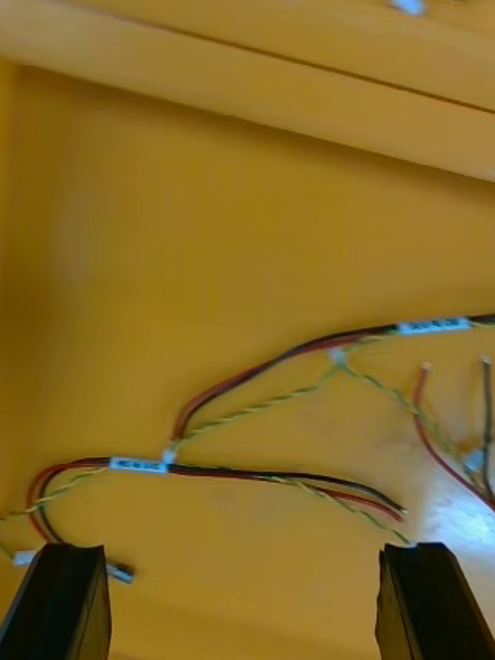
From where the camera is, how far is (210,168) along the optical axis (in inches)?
8.13

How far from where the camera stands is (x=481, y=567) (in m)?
0.274

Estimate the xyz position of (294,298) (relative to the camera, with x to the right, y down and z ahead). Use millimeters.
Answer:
(17, -12, 225)

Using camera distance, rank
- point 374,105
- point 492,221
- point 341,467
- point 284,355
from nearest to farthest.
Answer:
1. point 374,105
2. point 492,221
3. point 284,355
4. point 341,467

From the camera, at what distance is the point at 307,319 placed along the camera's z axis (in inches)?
8.97

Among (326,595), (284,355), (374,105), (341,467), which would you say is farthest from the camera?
(326,595)

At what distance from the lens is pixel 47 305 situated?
0.234 m

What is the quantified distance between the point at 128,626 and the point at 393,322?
196 mm

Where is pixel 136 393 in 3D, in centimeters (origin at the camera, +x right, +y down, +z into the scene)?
(-4.4, 2.4, 24.7)

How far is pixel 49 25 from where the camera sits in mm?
131

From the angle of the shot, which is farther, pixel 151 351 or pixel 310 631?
pixel 310 631

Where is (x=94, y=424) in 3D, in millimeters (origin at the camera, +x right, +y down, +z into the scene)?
(-62, 38, 255)

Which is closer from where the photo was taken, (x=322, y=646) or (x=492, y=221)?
(x=492, y=221)

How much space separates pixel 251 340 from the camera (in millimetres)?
233

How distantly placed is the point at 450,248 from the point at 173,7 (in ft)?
0.421

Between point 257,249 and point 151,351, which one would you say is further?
point 151,351

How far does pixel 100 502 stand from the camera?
27.2cm

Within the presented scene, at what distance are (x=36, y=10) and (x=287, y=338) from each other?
0.141 metres

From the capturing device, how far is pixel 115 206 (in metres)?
0.215

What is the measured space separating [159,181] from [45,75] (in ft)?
0.169

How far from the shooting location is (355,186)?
205mm

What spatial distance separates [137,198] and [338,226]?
0.233 feet

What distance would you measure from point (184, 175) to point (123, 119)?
0.028m
